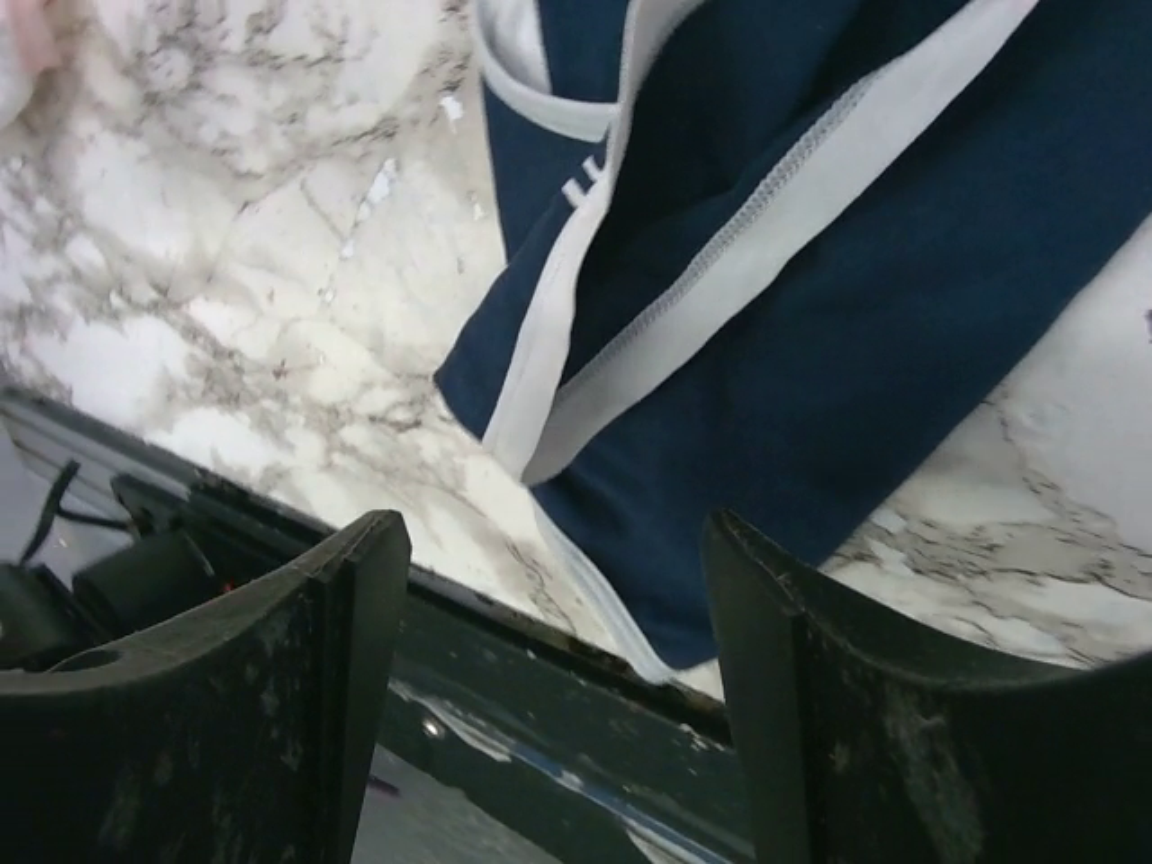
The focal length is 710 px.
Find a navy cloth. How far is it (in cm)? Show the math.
Location: (846, 288)
Opposite edges: (458, 341), (1035, 341)
Size in pixels = 1035 − 458 = 577 px
True size ≈ 12.6 cm
Distance = focal length × true size ÷ size in pixels = 710 × 12.6 ÷ 577 = 15.5 cm
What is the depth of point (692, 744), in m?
0.25
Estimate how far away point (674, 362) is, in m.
0.16
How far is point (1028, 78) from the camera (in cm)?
11.5
